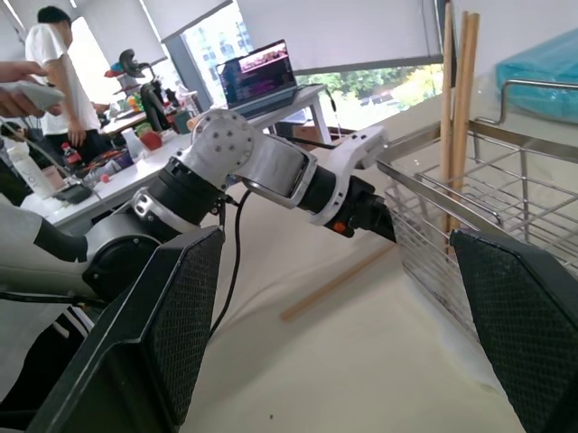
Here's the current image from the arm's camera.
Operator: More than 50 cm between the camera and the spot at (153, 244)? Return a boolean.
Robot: false
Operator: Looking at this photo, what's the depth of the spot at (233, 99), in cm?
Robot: 146.3 cm
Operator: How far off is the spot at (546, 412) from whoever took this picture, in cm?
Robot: 6.3 cm
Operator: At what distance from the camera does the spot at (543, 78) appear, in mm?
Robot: 496 mm
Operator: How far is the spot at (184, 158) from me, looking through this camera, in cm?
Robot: 31.8 cm
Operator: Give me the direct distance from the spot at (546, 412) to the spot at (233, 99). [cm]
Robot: 151.5 cm
